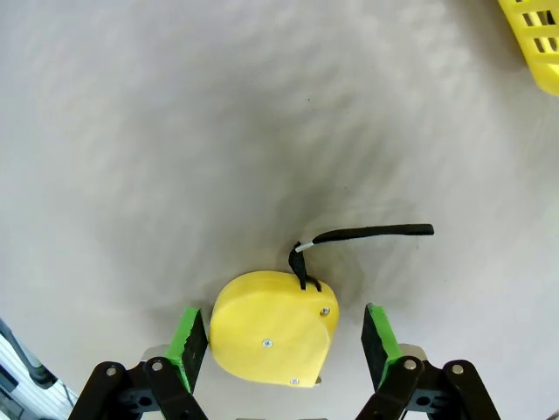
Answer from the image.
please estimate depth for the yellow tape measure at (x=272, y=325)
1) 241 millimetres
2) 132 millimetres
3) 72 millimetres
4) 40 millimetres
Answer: 2
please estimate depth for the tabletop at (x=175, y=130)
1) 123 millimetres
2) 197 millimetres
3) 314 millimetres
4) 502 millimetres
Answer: 1
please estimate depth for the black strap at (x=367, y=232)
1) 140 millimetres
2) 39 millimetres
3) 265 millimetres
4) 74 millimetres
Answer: 1
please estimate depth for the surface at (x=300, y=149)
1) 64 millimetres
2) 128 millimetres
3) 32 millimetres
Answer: 2
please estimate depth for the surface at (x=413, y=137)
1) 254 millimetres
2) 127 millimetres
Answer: 2
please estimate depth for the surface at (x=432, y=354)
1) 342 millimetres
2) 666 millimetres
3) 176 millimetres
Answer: 3
